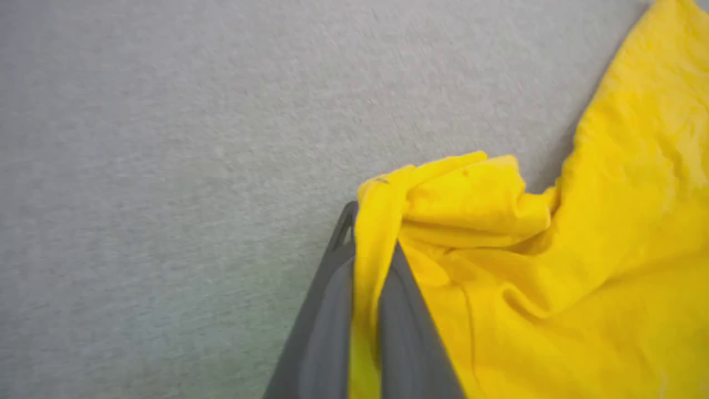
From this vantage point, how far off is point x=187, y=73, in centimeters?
Approximately 16.0 centimeters.

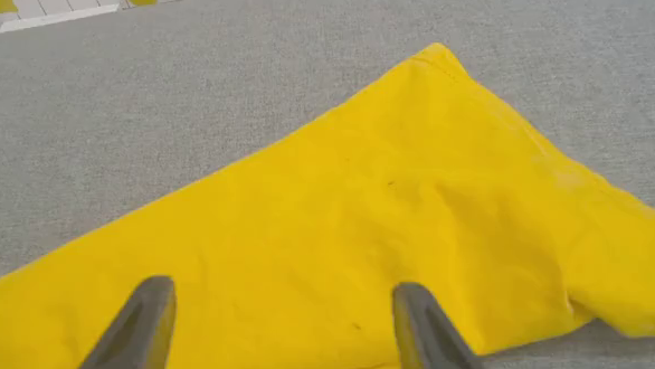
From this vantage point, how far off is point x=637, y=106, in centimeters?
Approximately 27.2 centimeters.

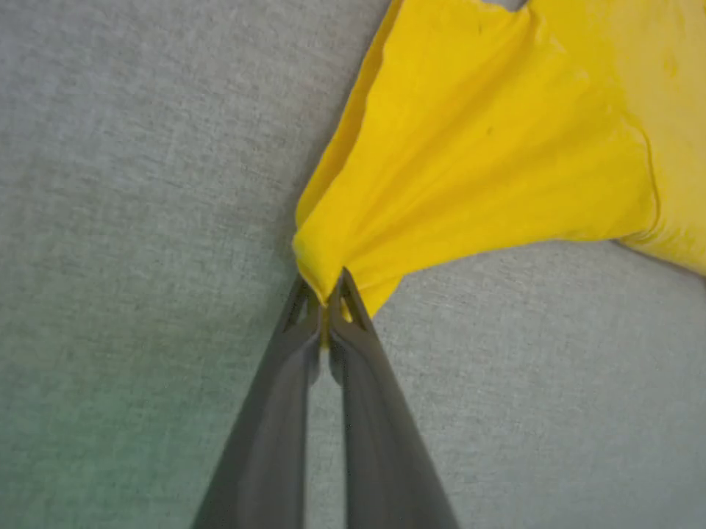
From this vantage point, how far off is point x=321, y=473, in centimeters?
Approximately 11.1 centimeters.

